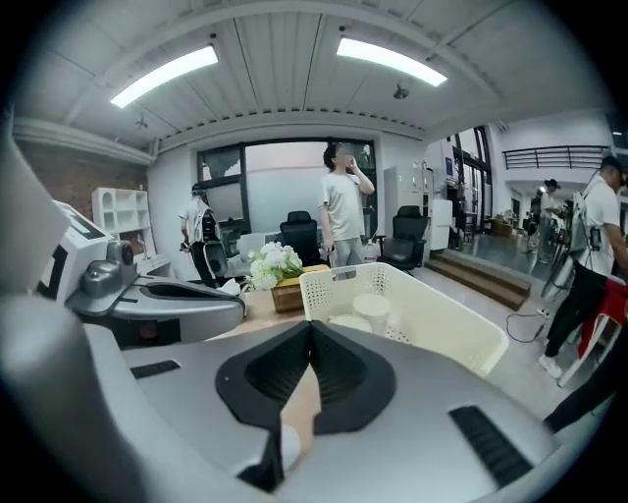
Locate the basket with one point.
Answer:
(443, 334)

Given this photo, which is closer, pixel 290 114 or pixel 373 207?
pixel 290 114

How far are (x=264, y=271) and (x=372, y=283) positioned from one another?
0.309 meters

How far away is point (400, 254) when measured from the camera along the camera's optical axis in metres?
1.721

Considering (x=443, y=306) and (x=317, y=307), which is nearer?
(x=443, y=306)

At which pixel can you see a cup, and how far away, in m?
[371, 312], 0.269 m

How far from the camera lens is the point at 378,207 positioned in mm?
2843

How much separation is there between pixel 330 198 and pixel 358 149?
87.19 inches

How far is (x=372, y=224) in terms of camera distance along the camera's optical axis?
3069mm

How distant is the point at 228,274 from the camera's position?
2438 millimetres

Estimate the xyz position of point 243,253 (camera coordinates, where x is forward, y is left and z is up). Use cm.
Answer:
(238.9, 118.9, -8.6)

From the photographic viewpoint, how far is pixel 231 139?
2135 millimetres

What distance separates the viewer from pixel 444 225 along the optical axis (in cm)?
233.8

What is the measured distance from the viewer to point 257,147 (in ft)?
7.919

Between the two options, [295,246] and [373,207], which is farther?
[373,207]

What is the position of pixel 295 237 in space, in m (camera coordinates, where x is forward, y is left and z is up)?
(1.976, 0.239, 0.157)

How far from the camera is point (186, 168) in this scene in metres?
1.993

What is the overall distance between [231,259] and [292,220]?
1.267m

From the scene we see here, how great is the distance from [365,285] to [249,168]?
2965 mm
